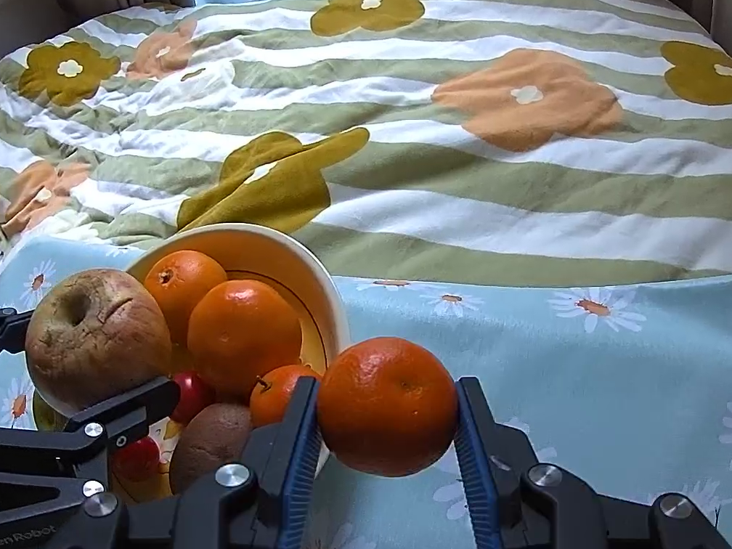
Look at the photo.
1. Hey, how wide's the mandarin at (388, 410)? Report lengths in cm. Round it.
3
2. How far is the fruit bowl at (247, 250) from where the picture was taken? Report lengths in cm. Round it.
27
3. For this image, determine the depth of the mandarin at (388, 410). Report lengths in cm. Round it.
10
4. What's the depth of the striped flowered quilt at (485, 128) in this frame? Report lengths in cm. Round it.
57
